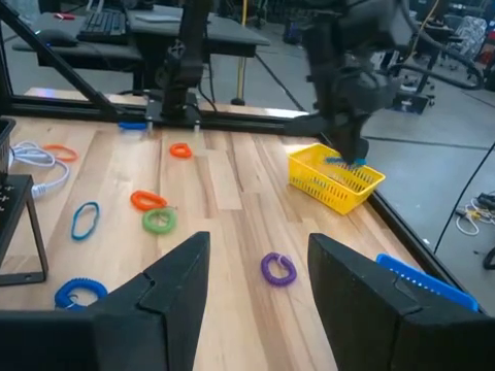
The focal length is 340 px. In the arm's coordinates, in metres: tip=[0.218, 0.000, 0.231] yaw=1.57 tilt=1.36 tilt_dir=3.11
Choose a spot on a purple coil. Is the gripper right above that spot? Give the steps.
Purple coil: at (278, 281)
Spot straight below the gripper: below the picture
Offset right in the picture ≈ 0.084 m
Offset up in the picture ≈ 0.212 m
Picture right, in the arm's axes = (cos(yaw), sin(yaw)) = (cos(1.57), sin(1.57)) = (0.001, 1.000)
Picture up, in the arm's axes = (-sin(yaw), cos(yaw)) = (-1.000, 0.001)
Move = offset right × picture right + offset up × picture up = 0.084 × (0.001, 1.000) + 0.212 × (-1.000, 0.001) = (-0.212, 0.084) m
Goal = tip + move = (0.218, 0.000) + (-0.212, 0.084) = (0.006, 0.084) m
Length of the move = √((-0.212)² + 0.084²) = 0.228 m
Lined up (within 0.02 m)? 0.228 ≥ 0.02, so no
